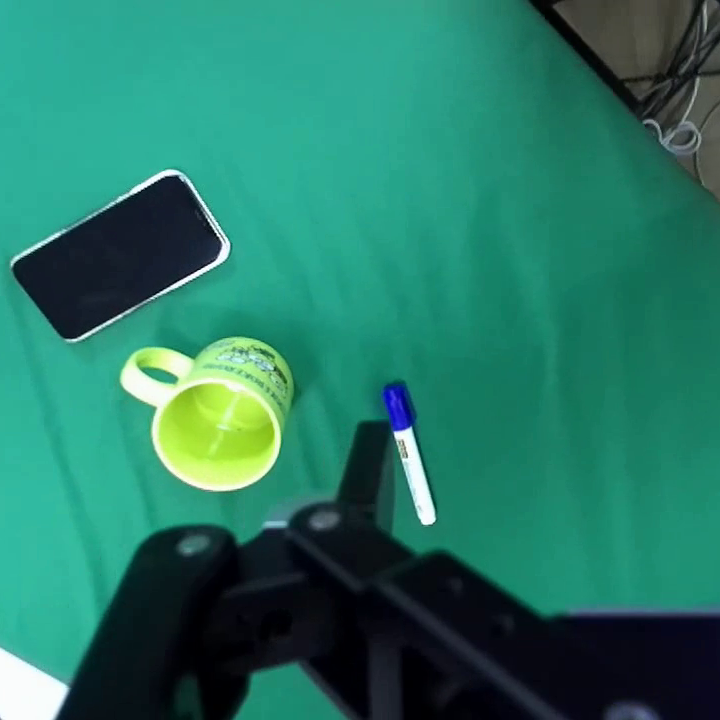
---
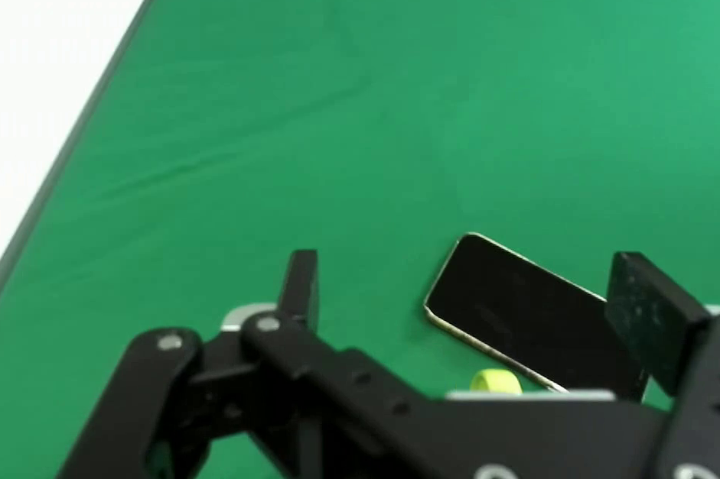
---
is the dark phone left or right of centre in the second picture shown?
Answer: Right
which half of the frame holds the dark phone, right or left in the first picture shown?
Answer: Left
